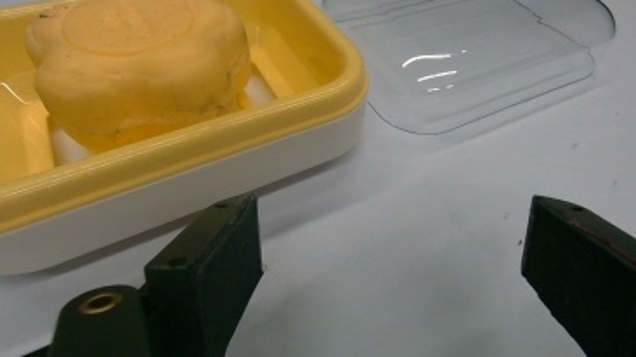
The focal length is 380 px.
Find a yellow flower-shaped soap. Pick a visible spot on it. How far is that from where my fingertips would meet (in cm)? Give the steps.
Where the fingertips would meet: at (387, 222), depth ≈ 11.4 cm
Yellow flower-shaped soap: at (139, 54), depth ≈ 10.4 cm
Forward = object depth − fingertip depth = 10.4 − 11.4 = -1.0 cm
Right of the fingertips ≈ -7.0 cm
Down from the fingertips ≈ -4.7 cm
Total distance = √(forward² + right² + down²) = √((-1.0)² + (-7.0)² + (-4.7)²) = 8.5 cm
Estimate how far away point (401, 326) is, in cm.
11.0
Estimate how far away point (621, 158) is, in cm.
15.7
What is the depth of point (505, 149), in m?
0.155
